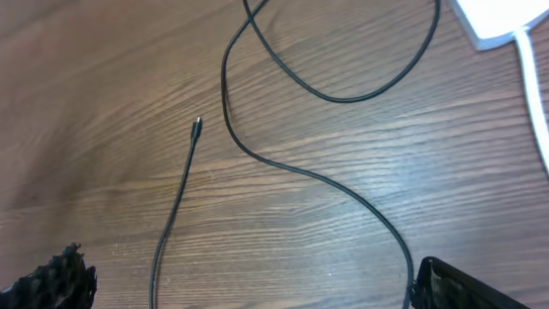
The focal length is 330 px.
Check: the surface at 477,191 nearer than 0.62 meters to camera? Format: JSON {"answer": true}
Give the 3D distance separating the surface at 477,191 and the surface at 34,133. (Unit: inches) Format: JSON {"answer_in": 25.8}
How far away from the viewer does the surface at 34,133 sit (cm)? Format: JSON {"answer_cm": 55.2}
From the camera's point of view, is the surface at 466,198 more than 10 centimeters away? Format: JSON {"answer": true}
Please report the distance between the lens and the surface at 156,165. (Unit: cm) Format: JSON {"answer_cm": 43.2}
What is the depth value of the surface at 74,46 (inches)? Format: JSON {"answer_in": 22.0}
